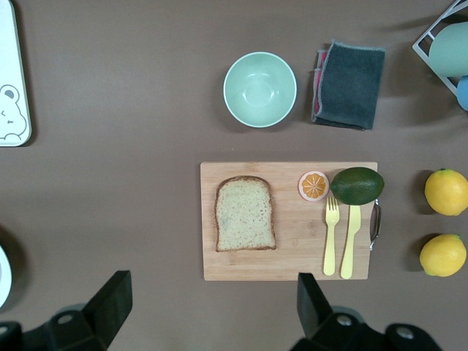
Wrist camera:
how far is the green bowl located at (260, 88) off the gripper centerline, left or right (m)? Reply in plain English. 0.059 m to the right or so.
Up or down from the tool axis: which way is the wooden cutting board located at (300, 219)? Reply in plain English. You'd move down.
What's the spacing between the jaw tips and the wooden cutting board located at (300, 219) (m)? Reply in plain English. 0.403 m, roughly.
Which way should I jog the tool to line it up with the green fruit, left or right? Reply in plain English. Confirmed: right.
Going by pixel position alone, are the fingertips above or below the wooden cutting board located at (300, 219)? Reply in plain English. The fingertips appear below the wooden cutting board located at (300, 219) in the picture.
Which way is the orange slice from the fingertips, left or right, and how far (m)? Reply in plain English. 0.161 m to the right, roughly.
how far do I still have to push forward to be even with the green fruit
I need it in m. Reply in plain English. 0.309 m more.
